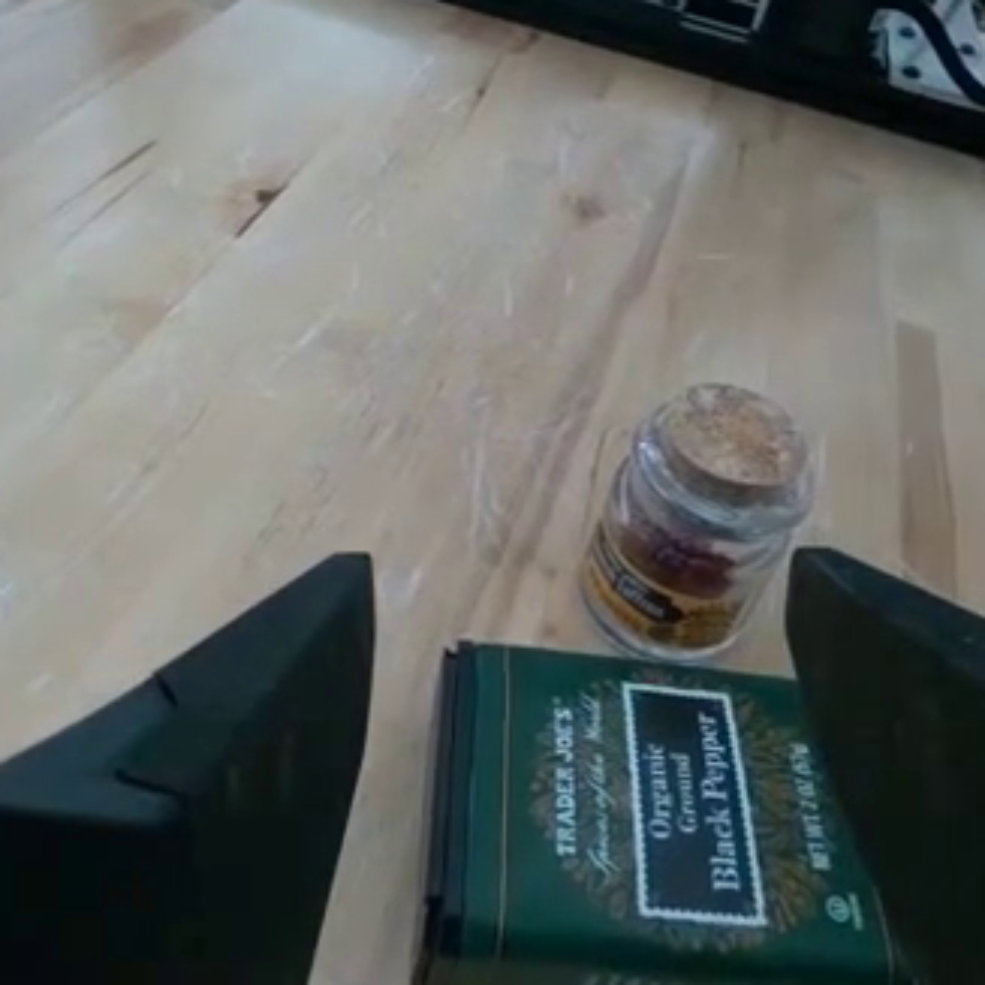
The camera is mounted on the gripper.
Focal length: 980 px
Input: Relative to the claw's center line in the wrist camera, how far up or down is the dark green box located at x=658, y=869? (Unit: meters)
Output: 0.067 down
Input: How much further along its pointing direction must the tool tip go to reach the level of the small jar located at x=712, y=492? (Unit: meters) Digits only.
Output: 0.084
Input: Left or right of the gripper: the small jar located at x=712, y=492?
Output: right
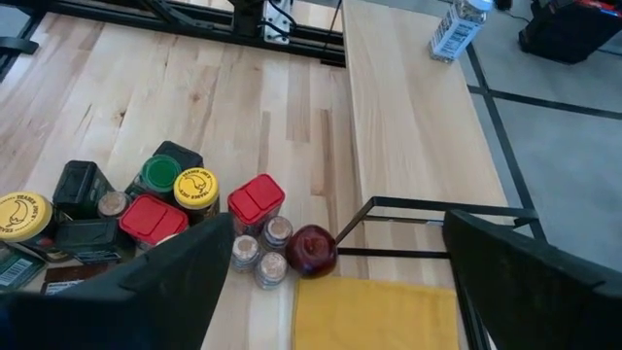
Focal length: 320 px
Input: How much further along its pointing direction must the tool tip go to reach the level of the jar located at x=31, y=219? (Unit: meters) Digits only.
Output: 0.185
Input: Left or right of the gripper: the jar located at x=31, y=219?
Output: left
